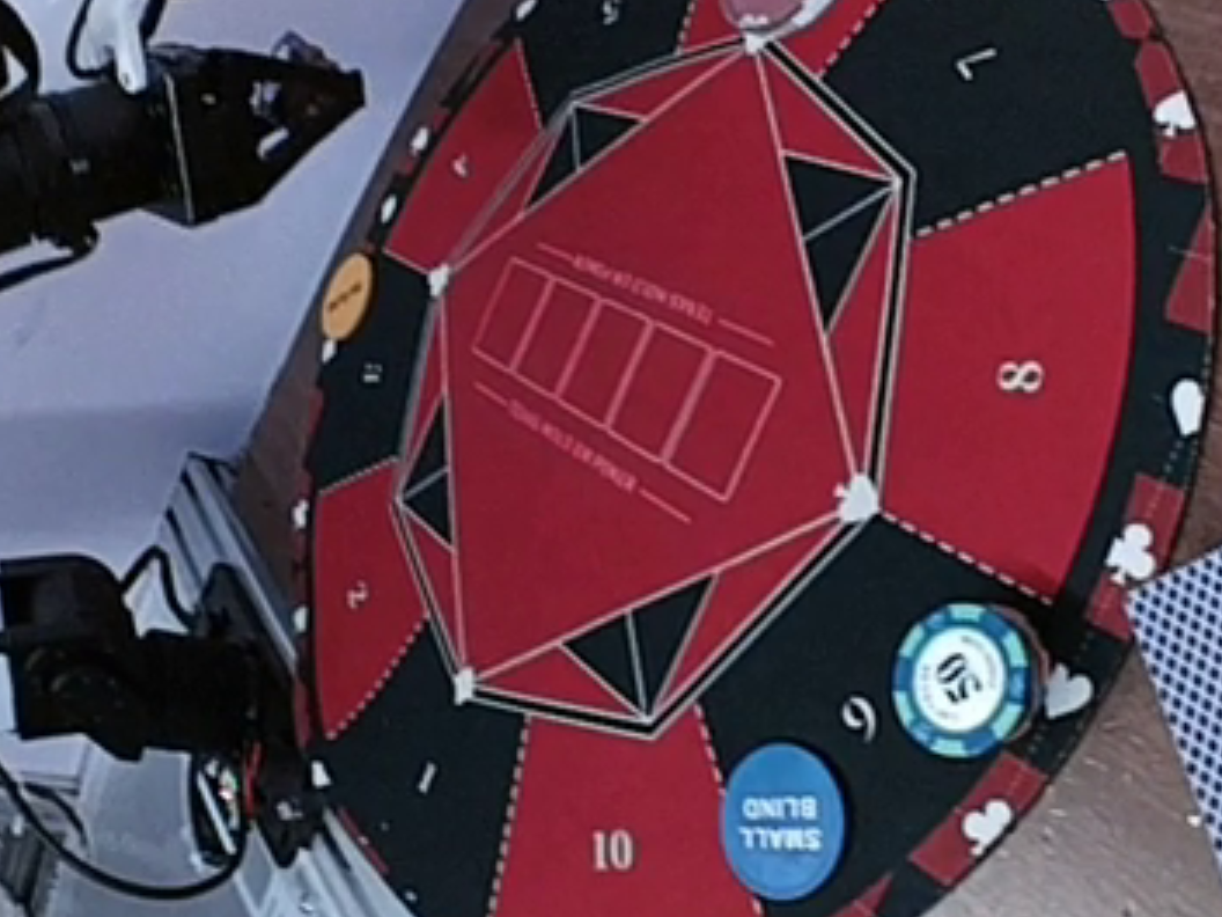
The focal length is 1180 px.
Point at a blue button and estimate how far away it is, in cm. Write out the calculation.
Pixel: (779, 804)
Edge pixels: (784, 745), (784, 901)
Span in the image = 901 − 745 = 156 px
Actual span ≈ 4.8 cm
Distance = focal length × actual span ÷ span in the image = 1180 × 4.8 ÷ 156 = 36.3 cm
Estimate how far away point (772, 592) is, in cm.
37.8
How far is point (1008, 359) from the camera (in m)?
0.34
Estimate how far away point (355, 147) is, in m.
0.69
